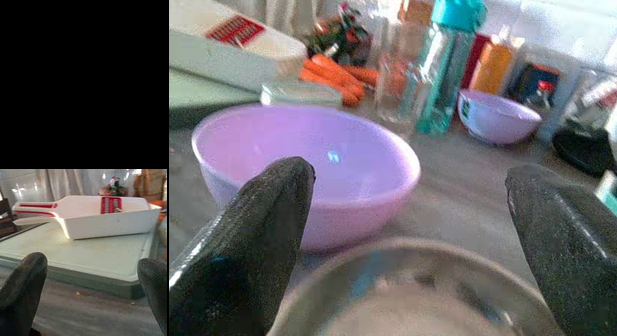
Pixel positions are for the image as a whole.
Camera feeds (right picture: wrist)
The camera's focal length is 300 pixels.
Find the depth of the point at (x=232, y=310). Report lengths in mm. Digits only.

60

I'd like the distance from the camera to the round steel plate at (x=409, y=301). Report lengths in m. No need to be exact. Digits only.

0.16

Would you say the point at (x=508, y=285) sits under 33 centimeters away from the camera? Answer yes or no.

yes

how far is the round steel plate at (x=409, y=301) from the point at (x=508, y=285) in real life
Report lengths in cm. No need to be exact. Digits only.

5

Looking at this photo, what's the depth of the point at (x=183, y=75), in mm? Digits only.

351

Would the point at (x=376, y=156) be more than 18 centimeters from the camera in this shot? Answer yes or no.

yes

